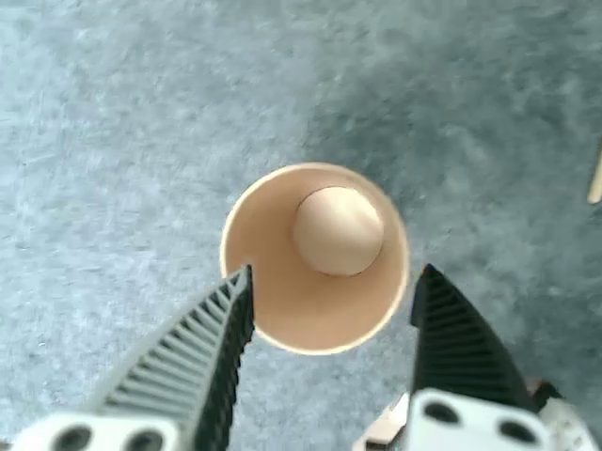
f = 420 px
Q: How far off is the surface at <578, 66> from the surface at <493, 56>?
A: approximately 4.2 cm
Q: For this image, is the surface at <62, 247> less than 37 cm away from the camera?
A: yes
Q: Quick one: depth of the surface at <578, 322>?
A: approximately 22.9 cm
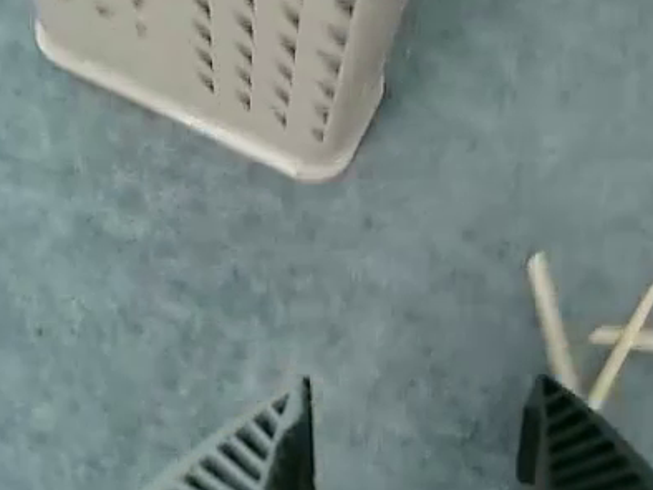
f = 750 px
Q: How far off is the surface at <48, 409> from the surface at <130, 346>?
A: approximately 3.6 cm
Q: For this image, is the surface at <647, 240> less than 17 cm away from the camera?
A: no
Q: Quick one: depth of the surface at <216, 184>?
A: approximately 33.1 cm
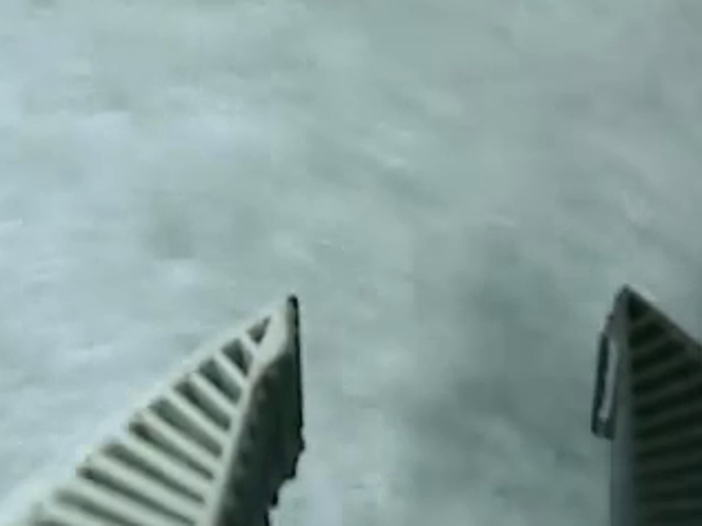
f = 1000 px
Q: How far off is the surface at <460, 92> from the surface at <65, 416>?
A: approximately 9.2 cm
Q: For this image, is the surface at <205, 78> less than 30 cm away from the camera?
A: yes
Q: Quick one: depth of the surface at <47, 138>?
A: approximately 19.3 cm
